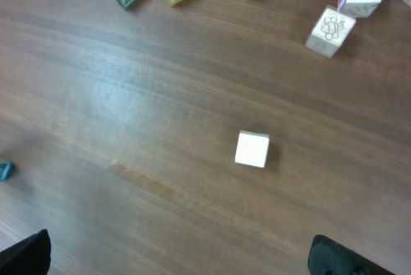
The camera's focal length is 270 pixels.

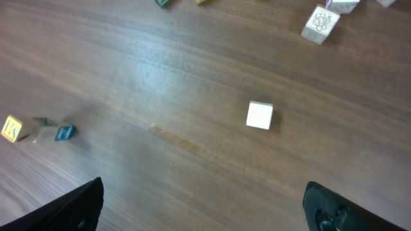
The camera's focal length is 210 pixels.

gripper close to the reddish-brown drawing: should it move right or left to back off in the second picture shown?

left

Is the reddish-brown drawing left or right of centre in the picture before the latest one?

right

